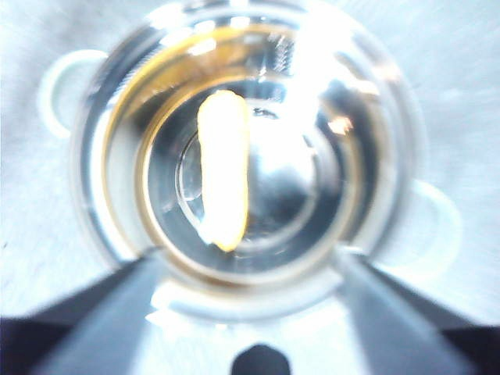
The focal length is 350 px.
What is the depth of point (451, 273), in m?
0.363
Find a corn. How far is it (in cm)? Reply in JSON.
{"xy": [223, 168], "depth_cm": 29.9}
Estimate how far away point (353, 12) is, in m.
0.396
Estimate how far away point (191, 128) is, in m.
0.336
